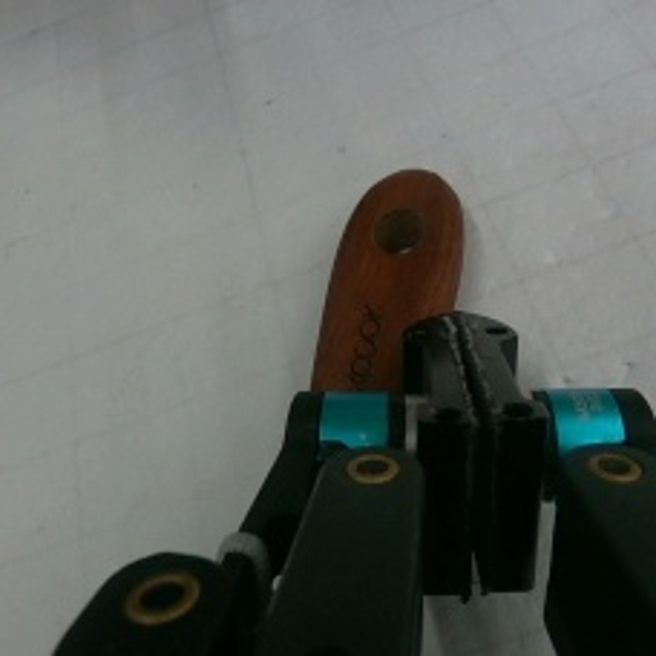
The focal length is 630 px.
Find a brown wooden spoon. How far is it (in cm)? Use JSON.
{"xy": [384, 271], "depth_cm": 10.3}
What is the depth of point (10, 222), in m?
0.16
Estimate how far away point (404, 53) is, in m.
0.16
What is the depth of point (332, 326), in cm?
10.2
